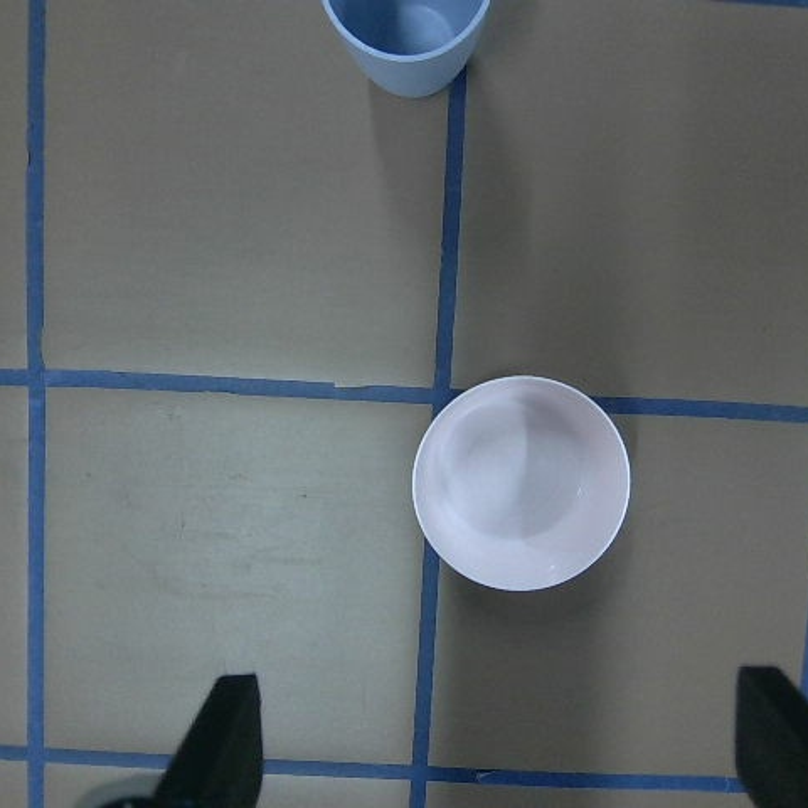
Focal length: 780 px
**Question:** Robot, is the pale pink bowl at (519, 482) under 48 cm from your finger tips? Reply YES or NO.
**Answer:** YES

